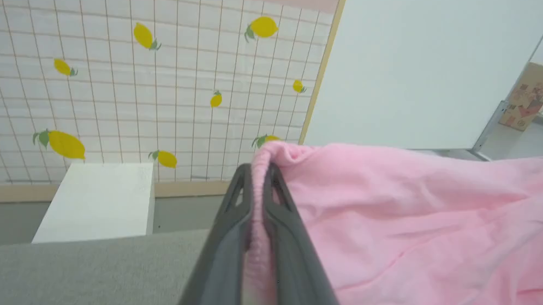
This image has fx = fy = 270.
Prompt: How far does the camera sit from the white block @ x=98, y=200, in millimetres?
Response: The depth is 623 millimetres.

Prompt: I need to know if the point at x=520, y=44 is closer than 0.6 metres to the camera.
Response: no

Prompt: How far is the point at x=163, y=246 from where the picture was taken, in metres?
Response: Looks like 0.318 metres.

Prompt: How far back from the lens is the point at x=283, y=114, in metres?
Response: About 0.829 metres.

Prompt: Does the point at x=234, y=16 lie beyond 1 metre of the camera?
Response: no

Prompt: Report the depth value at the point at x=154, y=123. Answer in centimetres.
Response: It's roughly 71.5 centimetres from the lens.

